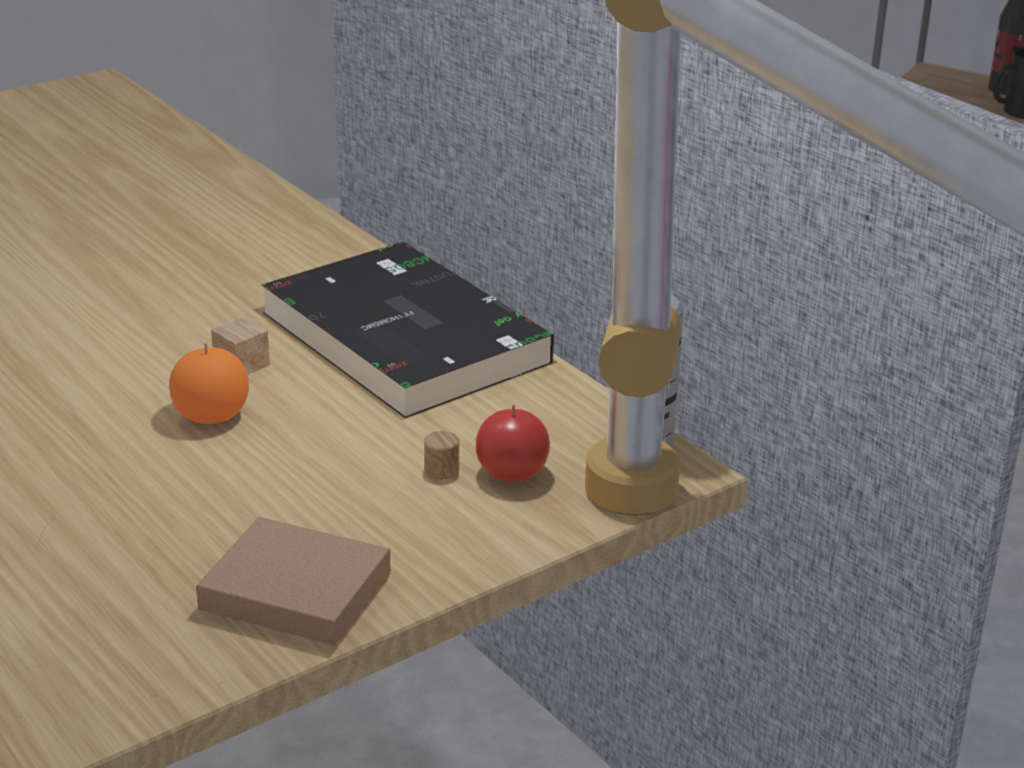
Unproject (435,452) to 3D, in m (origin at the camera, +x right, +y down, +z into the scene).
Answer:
(-0.062, 0.056, 1.382)

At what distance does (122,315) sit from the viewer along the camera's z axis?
1632 mm

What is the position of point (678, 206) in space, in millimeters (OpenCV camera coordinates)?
(187, -200, 1914)

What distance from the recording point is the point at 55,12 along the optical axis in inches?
145.21

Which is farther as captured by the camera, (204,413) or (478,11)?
(478,11)

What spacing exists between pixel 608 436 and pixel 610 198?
2.333 feet

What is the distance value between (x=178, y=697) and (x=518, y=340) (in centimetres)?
51.2

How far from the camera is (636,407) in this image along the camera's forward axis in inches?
51.94

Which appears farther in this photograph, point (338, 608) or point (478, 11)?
point (478, 11)

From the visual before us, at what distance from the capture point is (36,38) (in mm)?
3706

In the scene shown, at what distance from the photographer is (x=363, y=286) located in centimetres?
162.5

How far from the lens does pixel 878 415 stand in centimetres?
175.3

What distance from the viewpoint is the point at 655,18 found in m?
1.154

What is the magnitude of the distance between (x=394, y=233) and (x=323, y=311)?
2.889ft

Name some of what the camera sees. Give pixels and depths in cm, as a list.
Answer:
- box [294, 580]: 123.7 cm
- cylinder [441, 454]: 138.2 cm

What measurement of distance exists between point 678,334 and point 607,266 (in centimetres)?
74.2

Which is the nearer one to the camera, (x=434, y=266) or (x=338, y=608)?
(x=338, y=608)

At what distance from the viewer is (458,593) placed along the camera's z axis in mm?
1264
